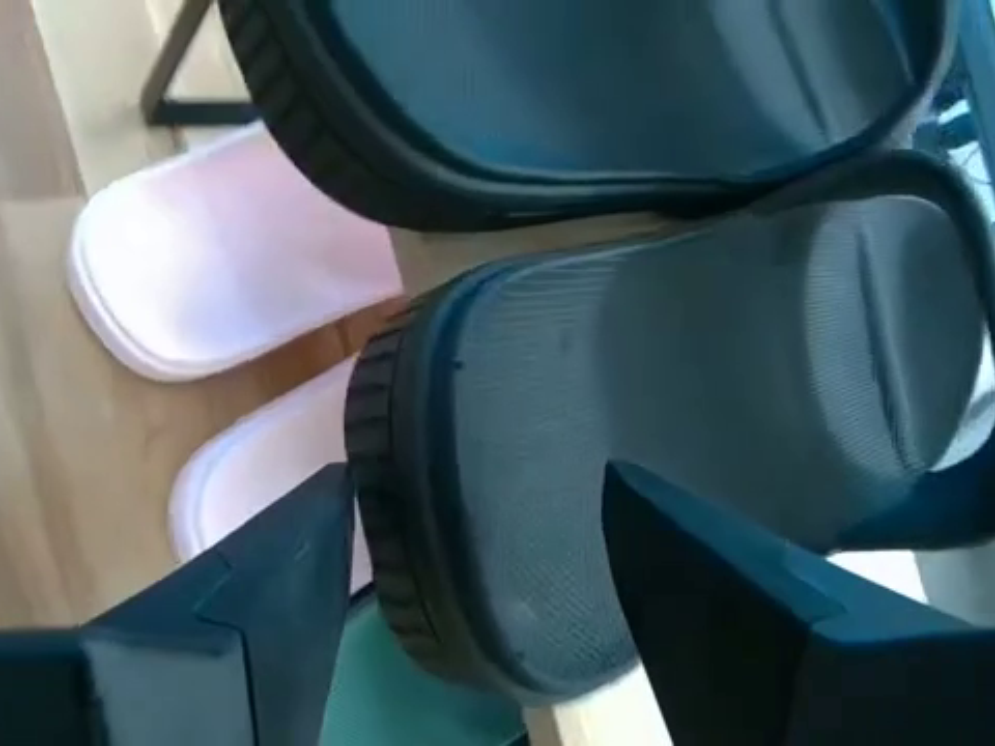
The left/right displacement of the pink slide located at (224, 260) relative to the tool tip is 8.3 centimeters to the left.
The Euclidean distance from the gripper fingertips to the black slide located at (477, 115) is 6.9 centimeters.
In the tool frame, the up-or-down offset from the tool line to the pink slide located at (224, 260) is 0.8 centimeters up.
